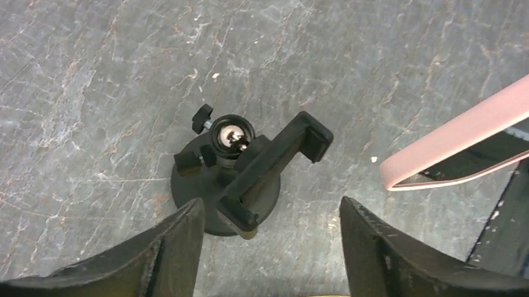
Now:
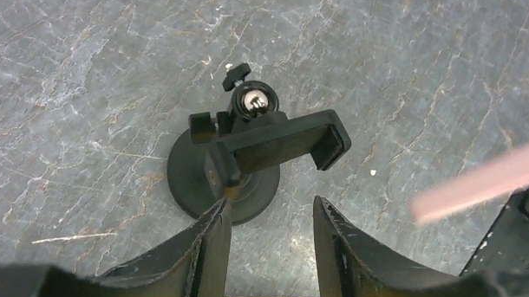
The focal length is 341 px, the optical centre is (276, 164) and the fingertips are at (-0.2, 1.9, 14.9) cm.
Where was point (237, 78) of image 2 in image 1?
[204, 120]
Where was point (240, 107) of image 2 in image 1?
[218, 146]
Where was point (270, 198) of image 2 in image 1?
[274, 201]
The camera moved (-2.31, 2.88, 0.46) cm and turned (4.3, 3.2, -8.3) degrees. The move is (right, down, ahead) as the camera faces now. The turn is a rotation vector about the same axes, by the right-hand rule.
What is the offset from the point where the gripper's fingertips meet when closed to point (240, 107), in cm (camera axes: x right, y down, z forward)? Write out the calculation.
In image 1: (218, 146)
Lens distortion: small
Without the rotation = (218, 146) rotated by (-4.3, -3.2, 8.3) degrees = (200, 162)
Shift in y = 162 - 107 = 55 px
Pixels from centre = 162 - 164 = -2 px
Depth = (focal length * move down - pixels from centre * move ahead) / shift = (341 * 2.88 - (-2) * 0.46) / 55 = (982.08 - (-0.92)) / 55 = 983 / 55 = 17.9 cm
Right of the camera = (x - centre x) * depth / focal length = (240 - 276) * 17.9 / 341 = -1.9 cm
Down from the camera = (y - centre y) * depth / focal length = (107 - 164) * 17.9 / 341 = -3.0 cm
Offset = (right, down, depth) - fingertips = (-1.9, -3.0, 17.9) - (-0.2, 1.9, 14.9) = (-1.7, -4.9, 3.0) cm
Between the fingers? no
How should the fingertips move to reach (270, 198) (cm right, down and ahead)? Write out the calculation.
In image 1: (274, 201)
Lens distortion: small
Without the rotation = (274, 201) rotated by (-4.3, -3.2, 8.3) degrees = (248, 225)
Shift in y = 225 - 198 = 27 px
Pixels from centre = 225 - 164 = 61 px
Depth = (focal length * move down - pixels from centre * move ahead) / shift = (341 * 2.88 - 61 * 0.46) / 27 = (982.08 - 28.06) / 27 = 954.02 / 27 = 35.3 cm
Right of the camera = (x - centre x) * depth / focal length = (270 - 276) * 35.3 / 341 = -0.6 cm
Down from the camera = (y - centre y) * depth / focal length = (198 - 164) * 35.3 / 341 = 3.5 cm
Offset = (right, down, depth) - fingertips = (-0.6, 3.5, 35.3) - (-0.2, 1.9, 14.9) = (-0.4, 1.6, 20.4) cm
Between the fingers? no
